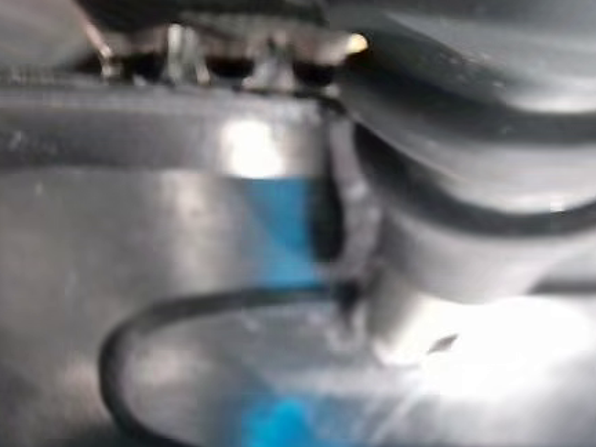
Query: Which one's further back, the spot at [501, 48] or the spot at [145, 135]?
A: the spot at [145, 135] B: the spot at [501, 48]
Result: A: the spot at [145, 135]
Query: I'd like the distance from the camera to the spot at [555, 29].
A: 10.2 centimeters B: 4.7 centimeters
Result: B: 4.7 centimeters
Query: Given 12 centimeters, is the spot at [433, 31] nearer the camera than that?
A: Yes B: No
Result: A: Yes
